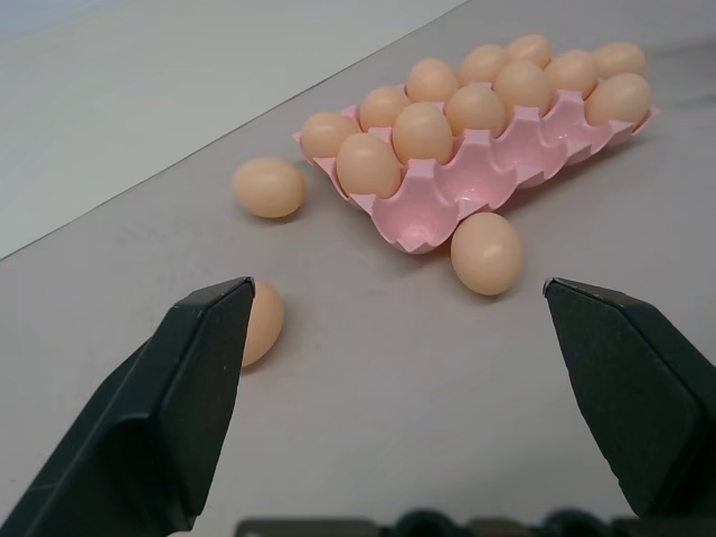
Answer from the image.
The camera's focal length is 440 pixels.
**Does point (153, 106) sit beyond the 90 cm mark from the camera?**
No

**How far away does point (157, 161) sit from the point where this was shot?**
34.0 cm

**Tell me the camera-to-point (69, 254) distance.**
28.1 cm

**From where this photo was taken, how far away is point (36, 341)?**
23.9 cm

